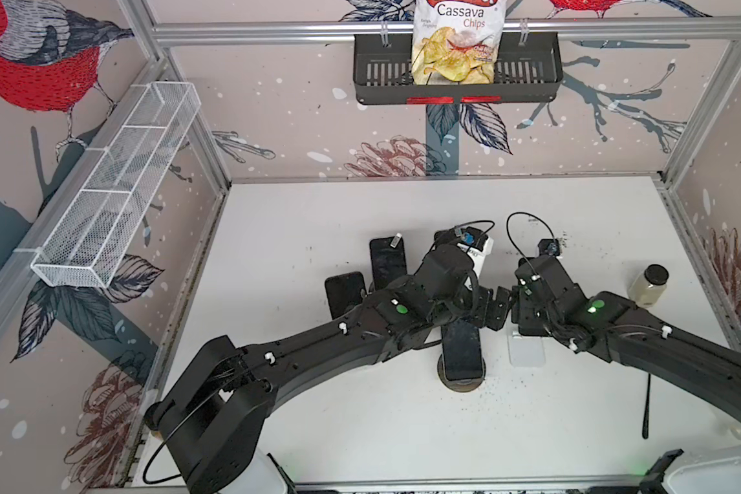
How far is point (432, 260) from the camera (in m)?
0.623
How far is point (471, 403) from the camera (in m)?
0.867
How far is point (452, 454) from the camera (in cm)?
81.9
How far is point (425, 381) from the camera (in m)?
0.893
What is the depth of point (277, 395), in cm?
45.9
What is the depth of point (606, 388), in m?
0.871
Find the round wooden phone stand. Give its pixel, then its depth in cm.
(462, 386), 87.6 cm
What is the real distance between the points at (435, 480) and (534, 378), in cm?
25.6
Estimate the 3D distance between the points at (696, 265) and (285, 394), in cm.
98.7
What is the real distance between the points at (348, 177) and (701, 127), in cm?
89.5
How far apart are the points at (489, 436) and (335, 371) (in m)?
0.436
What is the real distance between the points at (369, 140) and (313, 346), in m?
0.767
